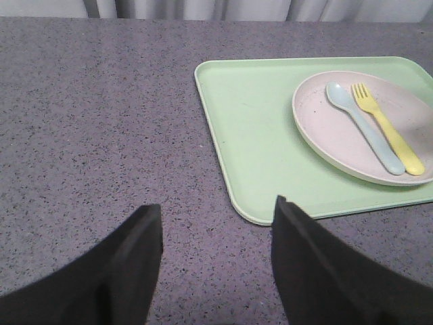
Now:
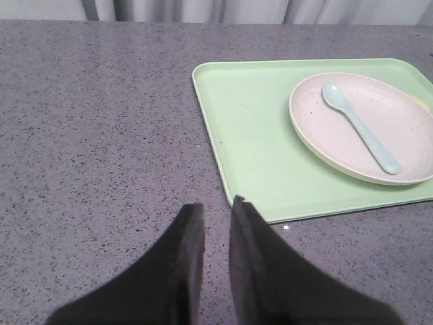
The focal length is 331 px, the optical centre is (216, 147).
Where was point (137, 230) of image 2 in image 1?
hidden
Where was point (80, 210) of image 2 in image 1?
[81, 211]
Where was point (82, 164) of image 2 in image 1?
[83, 164]
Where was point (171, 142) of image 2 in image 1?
[173, 142]
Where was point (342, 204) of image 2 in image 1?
[347, 205]
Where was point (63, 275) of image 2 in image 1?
hidden
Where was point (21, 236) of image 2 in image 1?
[22, 237]
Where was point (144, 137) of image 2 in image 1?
[146, 137]
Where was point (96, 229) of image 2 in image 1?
[98, 230]
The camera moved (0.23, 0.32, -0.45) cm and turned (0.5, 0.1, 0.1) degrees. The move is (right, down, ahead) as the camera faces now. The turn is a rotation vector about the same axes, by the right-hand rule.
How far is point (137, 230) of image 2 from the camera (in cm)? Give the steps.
Same point in image 1: hidden, so can't triangulate
Estimated depth ~ 31.1 cm
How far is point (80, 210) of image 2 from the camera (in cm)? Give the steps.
Same point in image 1: (81, 211)
Lens distortion: small
With the camera's turn undone = (81, 211) rotated by (-0.5, -0.1, -0.1) degrees = (80, 214)
Shift in y = 214 - 210 = 4 px, too small to triangulate
Estimated depth ~ 31.7 cm
